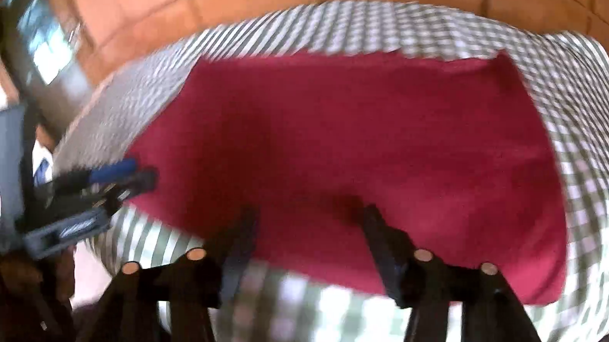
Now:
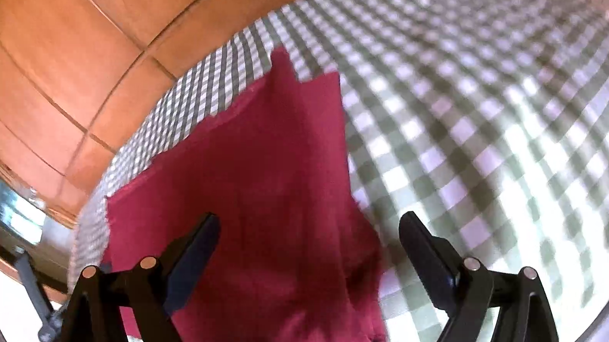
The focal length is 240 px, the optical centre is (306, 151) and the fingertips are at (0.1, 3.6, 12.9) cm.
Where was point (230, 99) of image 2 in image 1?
[411, 50]
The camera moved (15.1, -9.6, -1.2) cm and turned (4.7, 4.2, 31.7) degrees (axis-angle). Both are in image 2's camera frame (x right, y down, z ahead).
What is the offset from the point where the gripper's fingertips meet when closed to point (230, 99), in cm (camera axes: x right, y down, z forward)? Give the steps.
Same point in image 1: (411, 50)
Lens distortion: too large to triangulate
Depth ≈ 33.5 cm
Right of the camera ≈ -11.3 cm
Down from the camera ≈ -7.7 cm
Offset = (right, down, depth) - fingertips = (-11.3, -7.7, 33.5) - (0.1, 3.6, 12.9) = (-11.4, -11.3, 20.6) cm
Would the fingertips close on that exact spot? no
